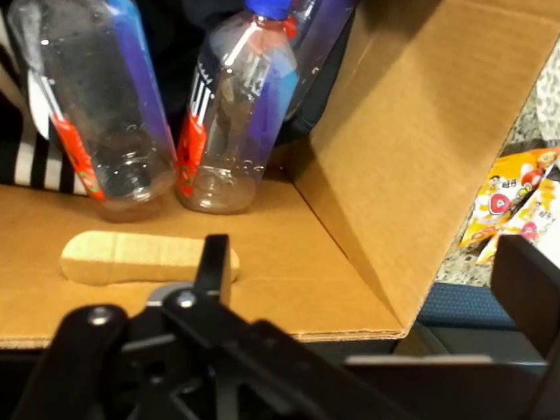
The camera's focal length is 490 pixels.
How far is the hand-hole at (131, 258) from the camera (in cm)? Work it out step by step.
True size: about 2.9 cm
Endpoints: (131, 233), (131, 282)
Apparent size = 282 - 233 = 49 px
Distance from the camera = focal length * true size / apparent size = 490 * 2.9 / 49 = 29.0 cm
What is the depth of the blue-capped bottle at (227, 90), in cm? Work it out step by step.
True size: about 6.8 cm
Endpoints: (194, 82), (288, 106)
Apparent size = sqrt((288 - 194)^2 + (106 - 82)^2) = 97 px
Distance from the camera = focal length * true size / apparent size = 490 * 6.8 / 97 = 34.4 cm
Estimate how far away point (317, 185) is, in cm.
46.4
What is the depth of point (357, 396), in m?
0.08
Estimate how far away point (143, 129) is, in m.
0.31
